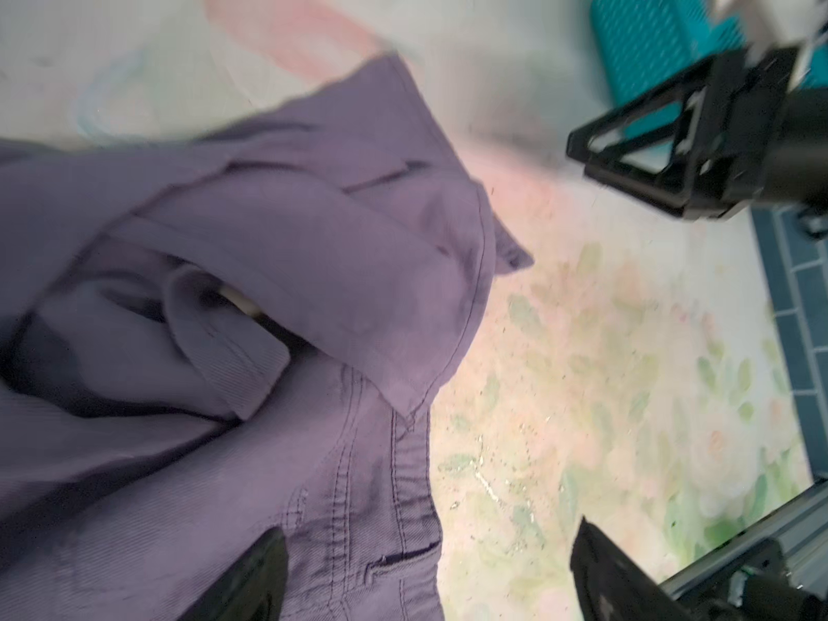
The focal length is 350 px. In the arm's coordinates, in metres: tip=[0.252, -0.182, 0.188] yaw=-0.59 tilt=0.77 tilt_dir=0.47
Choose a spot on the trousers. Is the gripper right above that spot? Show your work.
Trousers: pixel (320, 242)
Spot straight below the gripper: (336, 446)
Gap right in the image ≈ -0.016 m
Gap up in the image ≈ 0.129 m
Image right, in the arm's axes = (cos(yaw), sin(yaw)) = (cos(-0.59), sin(-0.59)) = (0.831, -0.556)
Image up, in the arm's axes = (-sin(yaw), cos(yaw)) = (0.556, 0.831)
Move = gap right × image right + gap up × image up = -0.016 × (0.831, -0.556) + 0.129 × (0.556, 0.831) = (0.058, 0.116) m
Target = tip + move = (0.252, -0.182) + (0.058, 0.116) = (0.310, -0.066) m
Distance to move = √(0.058² + 0.116²) = 0.130 m
Lined up (within 0.02 m)? 0.130 ≥ 0.02, so no
